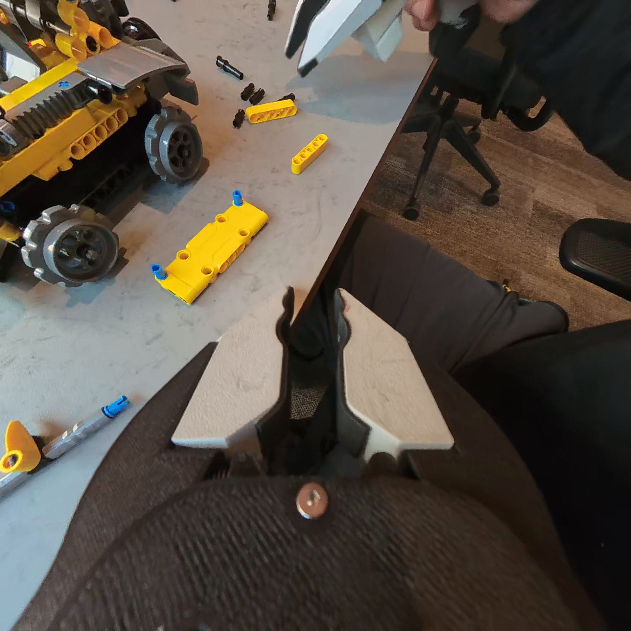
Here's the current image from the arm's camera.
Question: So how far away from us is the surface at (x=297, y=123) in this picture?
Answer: 0.210 metres

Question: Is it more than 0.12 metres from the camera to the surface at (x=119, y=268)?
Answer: Yes

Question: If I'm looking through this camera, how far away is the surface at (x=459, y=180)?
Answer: 1.192 metres

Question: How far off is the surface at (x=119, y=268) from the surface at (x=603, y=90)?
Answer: 0.368 metres

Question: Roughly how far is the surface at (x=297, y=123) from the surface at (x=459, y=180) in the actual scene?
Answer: 1.269 metres

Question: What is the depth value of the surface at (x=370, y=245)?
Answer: 0.296 metres

